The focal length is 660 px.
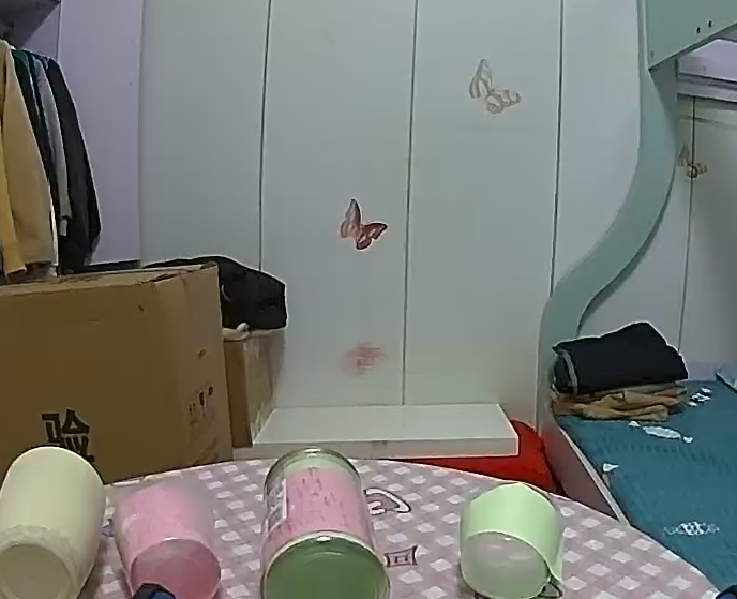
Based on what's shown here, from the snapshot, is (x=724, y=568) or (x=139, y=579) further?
(x=724, y=568)

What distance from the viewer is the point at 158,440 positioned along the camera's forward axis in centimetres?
110.2

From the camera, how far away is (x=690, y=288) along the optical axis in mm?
1712

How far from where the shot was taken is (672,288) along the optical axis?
171.6cm

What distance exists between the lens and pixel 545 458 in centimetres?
163.6

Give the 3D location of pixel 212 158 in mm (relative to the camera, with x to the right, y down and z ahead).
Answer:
(-419, -386, 1725)

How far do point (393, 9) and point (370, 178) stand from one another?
1.548ft

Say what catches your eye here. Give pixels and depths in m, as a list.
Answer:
- small green cup (510, 543): 0.337 m
- tall green-and-pink cup (321, 547): 0.307 m
- pink cup (166, 536): 0.336 m
- cream cup (43, 530): 0.325 m

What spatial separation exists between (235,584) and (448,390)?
144.3 centimetres

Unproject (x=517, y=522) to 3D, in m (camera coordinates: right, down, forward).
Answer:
(0.082, 0.122, 0.345)

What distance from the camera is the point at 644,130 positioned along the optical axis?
1.652 metres

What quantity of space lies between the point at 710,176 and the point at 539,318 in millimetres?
647

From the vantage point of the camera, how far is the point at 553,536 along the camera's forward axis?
34.9cm

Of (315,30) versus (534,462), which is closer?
(534,462)

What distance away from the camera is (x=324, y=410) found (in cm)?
176.3

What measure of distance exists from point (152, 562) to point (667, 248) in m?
1.688

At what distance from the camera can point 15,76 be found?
1307 mm

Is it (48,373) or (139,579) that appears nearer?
(139,579)
